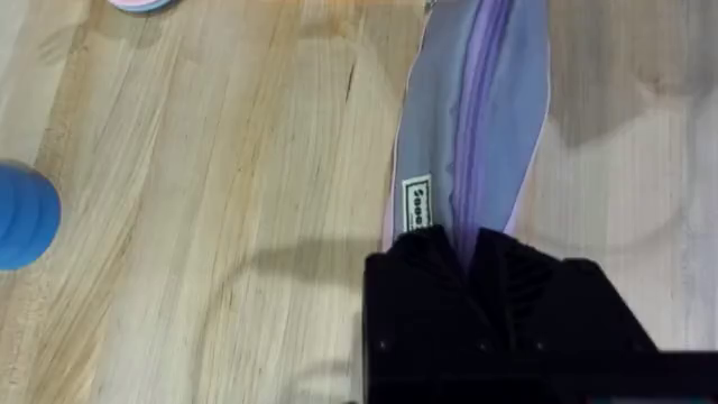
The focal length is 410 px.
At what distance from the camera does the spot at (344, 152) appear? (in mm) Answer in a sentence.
The depth at the spot at (344, 152) is 290 mm.
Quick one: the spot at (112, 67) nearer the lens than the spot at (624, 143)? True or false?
False.
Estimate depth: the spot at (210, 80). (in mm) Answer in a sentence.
The depth of the spot at (210, 80) is 310 mm.
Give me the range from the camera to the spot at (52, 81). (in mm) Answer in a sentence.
The depth of the spot at (52, 81) is 322 mm.
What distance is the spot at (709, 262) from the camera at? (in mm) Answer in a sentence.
The spot at (709, 262) sits 255 mm from the camera.
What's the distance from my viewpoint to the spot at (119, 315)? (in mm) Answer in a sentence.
In this image, the depth of the spot at (119, 315) is roughly 281 mm.
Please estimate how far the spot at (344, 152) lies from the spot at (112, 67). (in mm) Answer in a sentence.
Going straight from the spot at (344, 152) to the spot at (112, 67) covers 198 mm.
